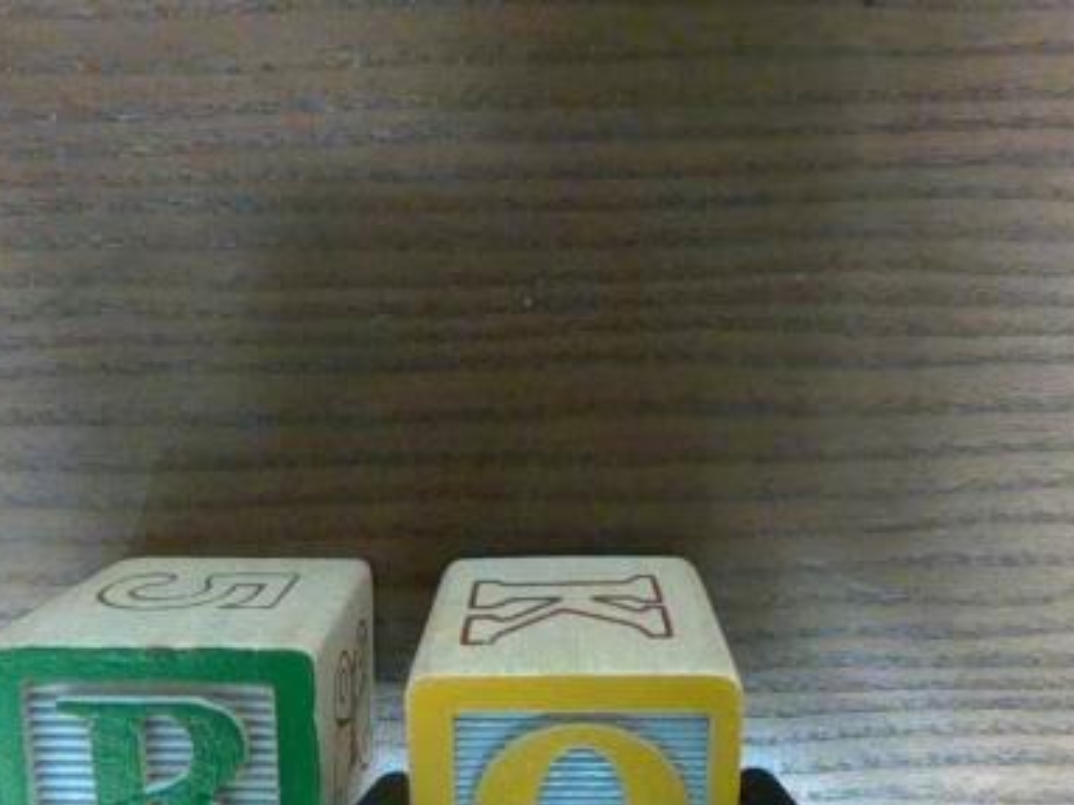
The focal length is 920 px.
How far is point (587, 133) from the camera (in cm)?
10.0
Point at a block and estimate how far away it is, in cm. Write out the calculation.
Pixel: (570, 691)
Endpoints: (410, 753), (738, 753)
Apparent span = 738 − 410 = 328 px
Real span ≈ 2.8 cm
Distance from the camera = focal length × real span / apparent span = 920 × 2.8 / 328 = 7.9 cm
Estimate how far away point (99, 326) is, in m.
0.102
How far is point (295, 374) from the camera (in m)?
0.104
